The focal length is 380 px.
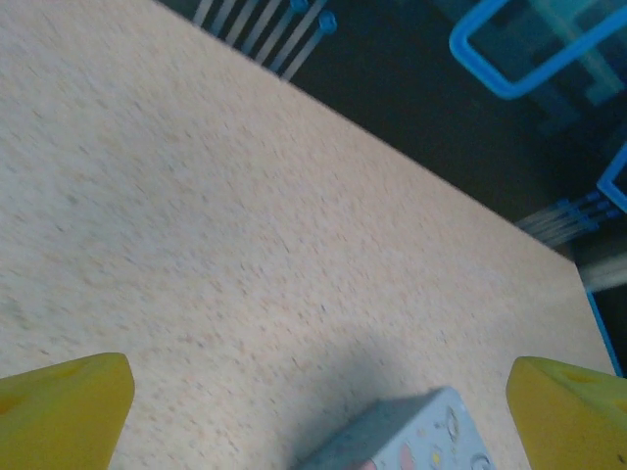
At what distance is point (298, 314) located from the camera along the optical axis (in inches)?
12.76

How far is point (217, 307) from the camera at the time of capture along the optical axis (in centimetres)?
28.2

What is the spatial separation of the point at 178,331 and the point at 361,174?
0.292 m

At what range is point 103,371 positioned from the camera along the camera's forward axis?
0.082 meters

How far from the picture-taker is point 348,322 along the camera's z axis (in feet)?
1.160

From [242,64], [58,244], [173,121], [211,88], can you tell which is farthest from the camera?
[242,64]

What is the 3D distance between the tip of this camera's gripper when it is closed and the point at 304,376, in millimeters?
223

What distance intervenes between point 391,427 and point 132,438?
162mm

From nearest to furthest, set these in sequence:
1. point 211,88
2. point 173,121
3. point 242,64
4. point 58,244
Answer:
point 58,244 → point 173,121 → point 211,88 → point 242,64

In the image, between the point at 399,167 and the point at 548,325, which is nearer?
the point at 399,167

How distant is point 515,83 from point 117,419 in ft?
1.696

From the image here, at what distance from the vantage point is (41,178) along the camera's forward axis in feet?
0.810

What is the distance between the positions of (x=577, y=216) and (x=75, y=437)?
2.602 feet

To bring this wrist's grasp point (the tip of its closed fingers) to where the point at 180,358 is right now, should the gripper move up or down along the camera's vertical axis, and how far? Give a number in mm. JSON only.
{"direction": "down", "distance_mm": 48}

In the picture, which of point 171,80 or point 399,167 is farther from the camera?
point 399,167

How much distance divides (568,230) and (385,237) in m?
0.475

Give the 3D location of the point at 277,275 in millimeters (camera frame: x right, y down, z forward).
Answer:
(-31, 35, 328)

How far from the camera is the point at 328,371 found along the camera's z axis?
0.318 m

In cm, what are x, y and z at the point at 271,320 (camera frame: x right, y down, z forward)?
(-3.3, 6.9, 30.6)

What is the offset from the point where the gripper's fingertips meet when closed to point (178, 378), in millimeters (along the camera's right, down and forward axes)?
(-89, 59, 153)

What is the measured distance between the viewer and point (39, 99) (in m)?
0.268

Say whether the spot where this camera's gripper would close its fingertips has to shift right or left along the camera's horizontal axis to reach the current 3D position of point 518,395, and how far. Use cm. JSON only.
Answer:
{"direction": "right", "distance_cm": 4.7}

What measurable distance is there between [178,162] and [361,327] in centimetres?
22.1

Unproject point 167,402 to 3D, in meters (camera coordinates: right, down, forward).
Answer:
(-0.091, 0.105, 0.236)

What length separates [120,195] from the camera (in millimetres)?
274

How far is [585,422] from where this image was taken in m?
0.068

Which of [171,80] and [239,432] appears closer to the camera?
[239,432]
